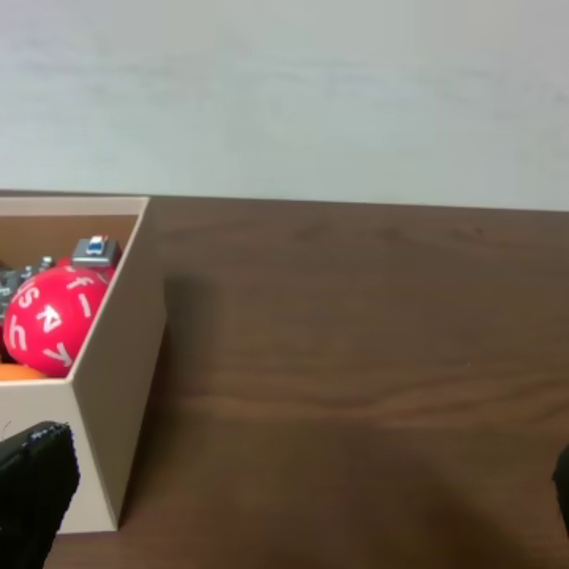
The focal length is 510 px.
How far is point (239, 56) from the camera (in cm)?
52.4
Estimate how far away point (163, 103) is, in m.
0.55
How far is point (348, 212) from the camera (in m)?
0.59
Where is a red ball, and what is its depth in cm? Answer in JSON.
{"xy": [54, 305], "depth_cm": 27.2}
